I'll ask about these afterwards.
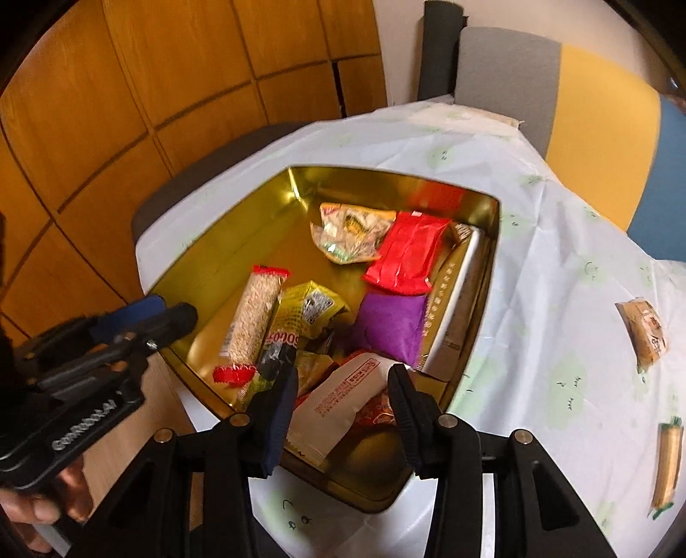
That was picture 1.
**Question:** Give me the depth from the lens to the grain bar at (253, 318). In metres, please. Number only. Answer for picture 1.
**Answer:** 0.211

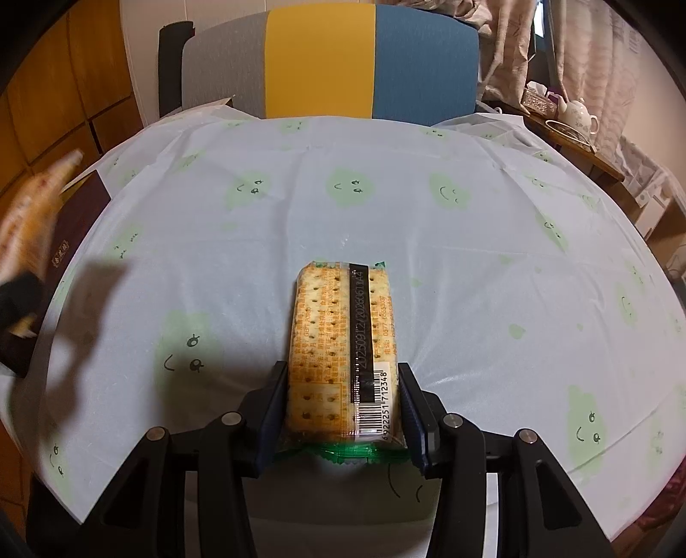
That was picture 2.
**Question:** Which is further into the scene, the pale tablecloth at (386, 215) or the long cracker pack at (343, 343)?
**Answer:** pale tablecloth

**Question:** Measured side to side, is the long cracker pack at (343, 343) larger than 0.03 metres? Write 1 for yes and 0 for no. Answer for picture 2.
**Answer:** 1

